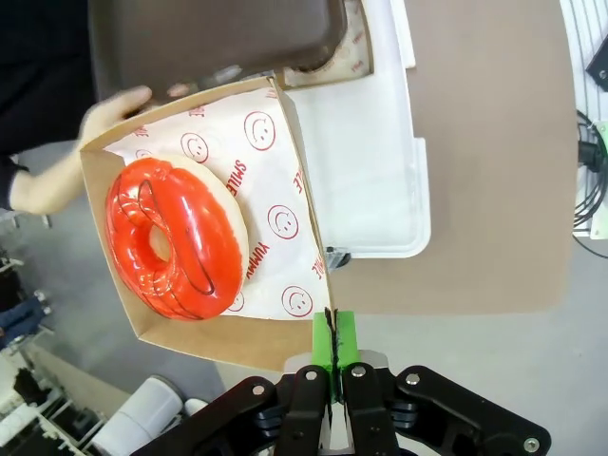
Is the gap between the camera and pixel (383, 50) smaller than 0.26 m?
No
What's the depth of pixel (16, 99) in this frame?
0.44 m
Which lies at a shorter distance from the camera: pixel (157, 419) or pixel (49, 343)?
Pixel (157, 419)
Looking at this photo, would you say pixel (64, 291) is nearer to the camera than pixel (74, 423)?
Yes
